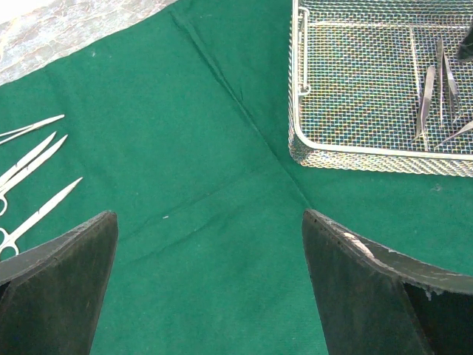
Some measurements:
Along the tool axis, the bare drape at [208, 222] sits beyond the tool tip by 114 mm.
